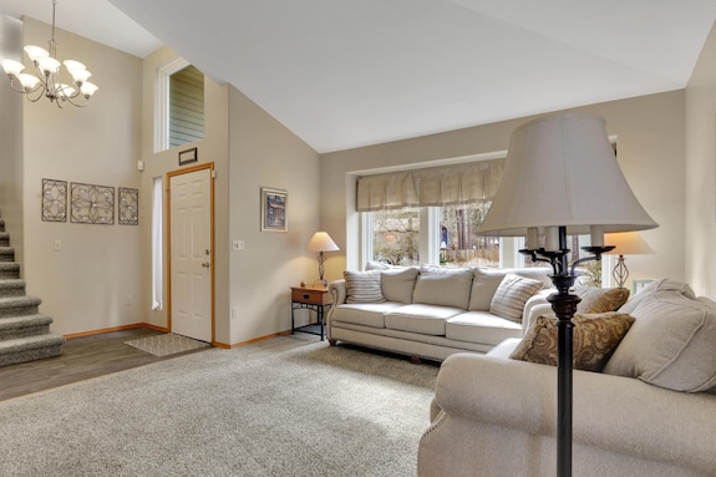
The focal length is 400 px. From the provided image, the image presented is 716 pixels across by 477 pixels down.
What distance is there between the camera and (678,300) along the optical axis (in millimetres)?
1534

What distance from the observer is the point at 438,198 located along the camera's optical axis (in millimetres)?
4494

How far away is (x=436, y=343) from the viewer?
3481 mm

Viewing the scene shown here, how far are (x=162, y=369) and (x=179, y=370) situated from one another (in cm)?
16

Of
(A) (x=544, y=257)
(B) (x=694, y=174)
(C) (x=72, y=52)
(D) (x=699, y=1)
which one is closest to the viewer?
(A) (x=544, y=257)

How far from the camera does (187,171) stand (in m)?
4.54

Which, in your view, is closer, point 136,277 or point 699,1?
point 699,1

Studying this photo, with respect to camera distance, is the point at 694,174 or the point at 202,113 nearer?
the point at 694,174

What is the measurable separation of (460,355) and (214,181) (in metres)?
3.51

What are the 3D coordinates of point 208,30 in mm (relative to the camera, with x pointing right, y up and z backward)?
(-1339, 1862, -3462)

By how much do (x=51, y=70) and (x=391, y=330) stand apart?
3769 mm

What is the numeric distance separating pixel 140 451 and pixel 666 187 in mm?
4052

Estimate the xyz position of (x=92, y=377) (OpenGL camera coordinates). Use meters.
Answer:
(-2.17, -1.14, -3.18)

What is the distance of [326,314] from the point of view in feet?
14.7

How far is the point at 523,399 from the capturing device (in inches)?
50.2

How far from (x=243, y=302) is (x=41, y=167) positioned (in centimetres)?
275

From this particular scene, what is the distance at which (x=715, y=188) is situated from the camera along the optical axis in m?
2.22

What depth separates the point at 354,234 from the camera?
513 cm

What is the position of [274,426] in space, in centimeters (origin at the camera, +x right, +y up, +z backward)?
(-50, -113, -238)

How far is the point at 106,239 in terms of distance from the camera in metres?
4.88

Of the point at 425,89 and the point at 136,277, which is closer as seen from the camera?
the point at 425,89

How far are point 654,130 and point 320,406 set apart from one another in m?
3.34

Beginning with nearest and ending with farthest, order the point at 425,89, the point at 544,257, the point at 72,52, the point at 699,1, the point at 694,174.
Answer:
the point at 544,257 → the point at 699,1 → the point at 694,174 → the point at 425,89 → the point at 72,52
